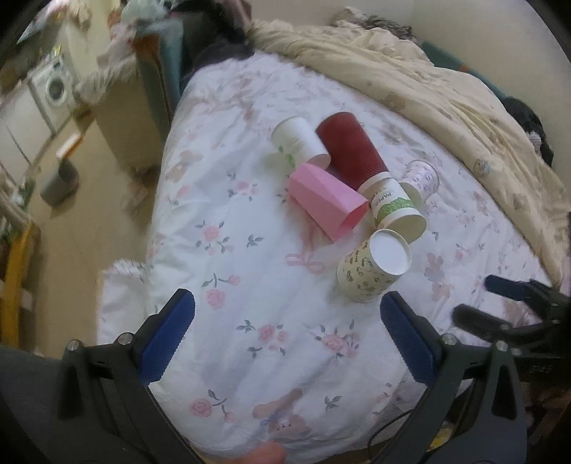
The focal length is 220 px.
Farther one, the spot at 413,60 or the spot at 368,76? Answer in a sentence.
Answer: The spot at 413,60 is farther.
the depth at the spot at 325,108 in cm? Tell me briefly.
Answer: Around 45.4 cm.
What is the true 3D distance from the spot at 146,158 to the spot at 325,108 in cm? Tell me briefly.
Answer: roughly 76.2 cm
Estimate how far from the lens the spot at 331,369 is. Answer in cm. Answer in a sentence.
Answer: That's 19.1 cm.
